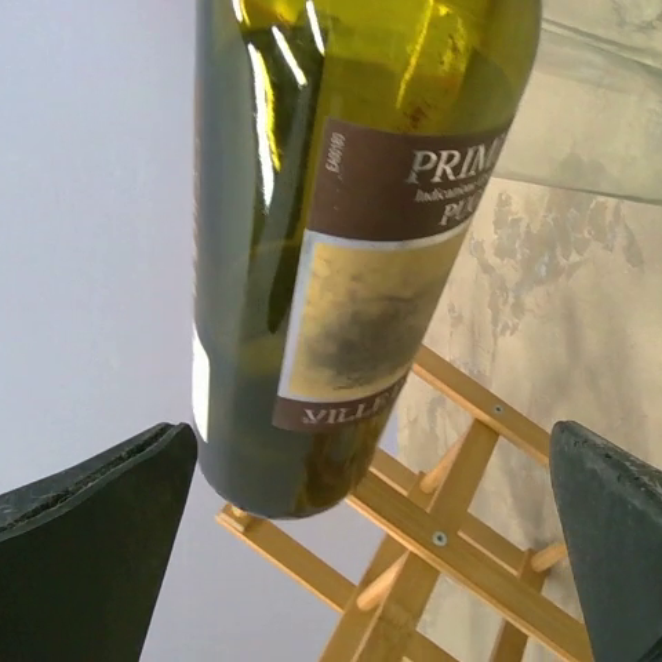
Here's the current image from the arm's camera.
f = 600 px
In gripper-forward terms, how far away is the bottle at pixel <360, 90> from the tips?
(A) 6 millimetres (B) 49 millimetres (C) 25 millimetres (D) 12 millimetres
C
